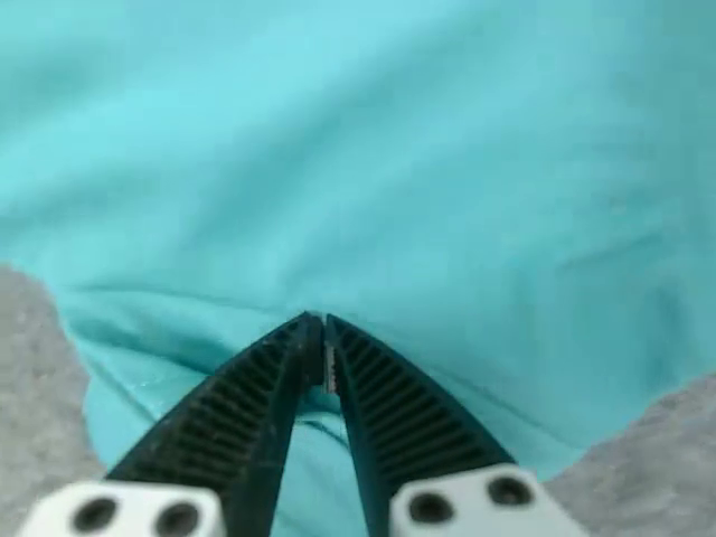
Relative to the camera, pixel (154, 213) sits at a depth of 5 in.
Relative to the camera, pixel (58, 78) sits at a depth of 4 in.
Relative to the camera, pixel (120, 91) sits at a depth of 4 in.
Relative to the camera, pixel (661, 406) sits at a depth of 6 in.
